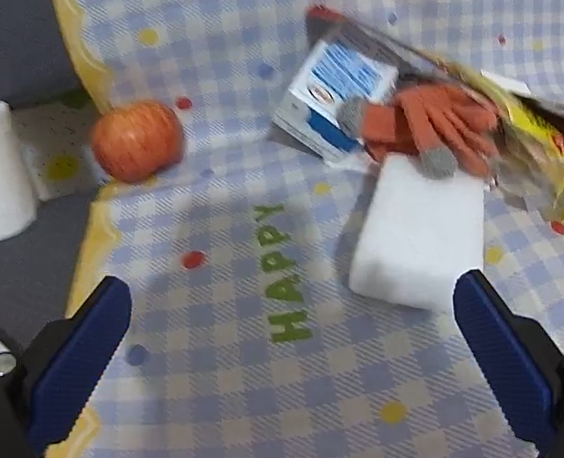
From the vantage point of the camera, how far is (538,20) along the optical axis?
1.133 feet

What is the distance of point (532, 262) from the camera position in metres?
0.246

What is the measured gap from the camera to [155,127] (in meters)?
0.324

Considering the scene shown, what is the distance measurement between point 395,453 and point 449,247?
0.121 m

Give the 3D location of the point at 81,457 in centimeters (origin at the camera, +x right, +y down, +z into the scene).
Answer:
(-11.4, 13.6, 18.4)

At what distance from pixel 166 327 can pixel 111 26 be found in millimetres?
236

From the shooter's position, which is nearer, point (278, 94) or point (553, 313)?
point (553, 313)

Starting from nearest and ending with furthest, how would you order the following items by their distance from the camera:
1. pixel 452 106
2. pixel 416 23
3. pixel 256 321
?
1. pixel 256 321
2. pixel 452 106
3. pixel 416 23

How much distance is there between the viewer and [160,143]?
0.328m

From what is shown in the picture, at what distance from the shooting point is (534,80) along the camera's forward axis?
1.272 ft

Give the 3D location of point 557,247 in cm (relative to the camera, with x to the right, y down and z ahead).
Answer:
(20.9, 2.2, 25.6)

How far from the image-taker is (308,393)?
0.209 m

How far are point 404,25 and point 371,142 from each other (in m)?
0.133

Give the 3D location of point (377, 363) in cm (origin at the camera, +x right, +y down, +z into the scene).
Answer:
(5.3, 7.7, 21.4)

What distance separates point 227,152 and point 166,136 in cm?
6.9

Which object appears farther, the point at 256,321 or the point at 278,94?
the point at 278,94

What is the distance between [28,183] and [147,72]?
0.156 m

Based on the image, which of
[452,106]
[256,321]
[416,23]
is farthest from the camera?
[416,23]

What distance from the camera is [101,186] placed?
37.5 centimetres

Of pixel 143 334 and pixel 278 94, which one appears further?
pixel 278 94

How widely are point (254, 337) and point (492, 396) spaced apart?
0.143 m

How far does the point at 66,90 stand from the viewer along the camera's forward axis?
0.972ft

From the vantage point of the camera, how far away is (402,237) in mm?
231
